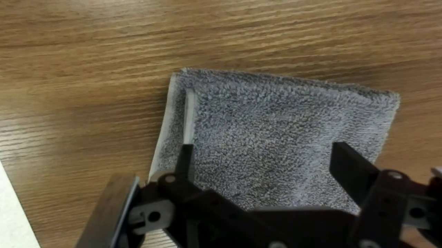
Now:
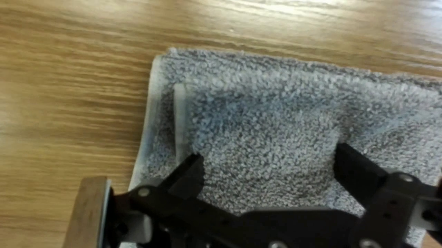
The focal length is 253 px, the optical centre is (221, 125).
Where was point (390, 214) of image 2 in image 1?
on the gripper
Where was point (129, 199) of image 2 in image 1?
on the gripper
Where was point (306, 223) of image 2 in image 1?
on the gripper
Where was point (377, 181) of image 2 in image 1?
on the gripper
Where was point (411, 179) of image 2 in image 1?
on the gripper
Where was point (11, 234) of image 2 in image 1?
hidden
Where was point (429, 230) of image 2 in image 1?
on the gripper
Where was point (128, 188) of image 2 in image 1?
on the gripper
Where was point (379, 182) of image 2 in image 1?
on the gripper
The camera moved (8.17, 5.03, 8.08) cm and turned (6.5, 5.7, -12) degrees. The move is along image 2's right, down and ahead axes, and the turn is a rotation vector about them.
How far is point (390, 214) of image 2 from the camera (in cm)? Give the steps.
In image 1: it moves with the camera, so can't triangulate
Depth ≈ 8.7 cm
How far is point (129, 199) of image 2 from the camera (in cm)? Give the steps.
In image 1: it moves with the camera, so can't triangulate
Depth ≈ 10.3 cm
